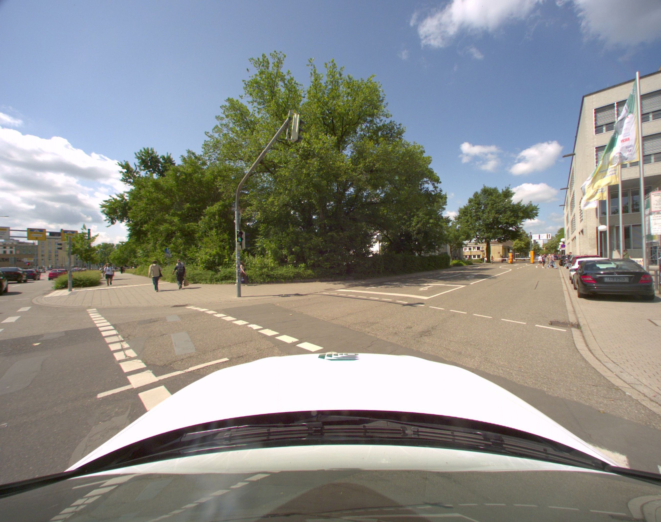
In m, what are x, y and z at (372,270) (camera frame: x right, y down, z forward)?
(3.33, 0.97, 21.89)

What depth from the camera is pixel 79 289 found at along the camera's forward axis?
17371mm

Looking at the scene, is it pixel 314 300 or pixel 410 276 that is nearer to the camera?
pixel 314 300

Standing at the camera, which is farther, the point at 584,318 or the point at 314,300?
the point at 314,300

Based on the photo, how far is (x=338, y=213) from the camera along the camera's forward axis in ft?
64.8

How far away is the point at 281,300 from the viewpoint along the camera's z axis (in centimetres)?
1034

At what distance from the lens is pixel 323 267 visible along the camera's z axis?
19.0 meters

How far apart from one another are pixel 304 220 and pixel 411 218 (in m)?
14.7

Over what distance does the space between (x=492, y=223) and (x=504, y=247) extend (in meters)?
22.9

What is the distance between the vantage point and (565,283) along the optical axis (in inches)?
547

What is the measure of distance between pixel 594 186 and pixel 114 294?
30559 mm

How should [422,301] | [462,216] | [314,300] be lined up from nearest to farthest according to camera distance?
[422,301] → [314,300] → [462,216]

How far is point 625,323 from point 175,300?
14.9 metres

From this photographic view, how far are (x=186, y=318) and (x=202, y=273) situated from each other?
12.2m

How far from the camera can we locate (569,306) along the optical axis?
7879 mm

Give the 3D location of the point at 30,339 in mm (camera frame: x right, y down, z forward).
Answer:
(-6446, 1669, 5239)

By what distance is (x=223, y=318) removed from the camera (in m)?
6.83

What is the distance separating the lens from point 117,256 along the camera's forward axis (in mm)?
66833

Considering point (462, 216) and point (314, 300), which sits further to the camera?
point (462, 216)

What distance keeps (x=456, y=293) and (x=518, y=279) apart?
8926 mm

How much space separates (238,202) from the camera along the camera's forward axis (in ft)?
39.2

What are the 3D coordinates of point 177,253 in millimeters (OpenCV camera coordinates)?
(-15616, -605, 24471)

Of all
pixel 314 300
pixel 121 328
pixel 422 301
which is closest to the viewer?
pixel 121 328
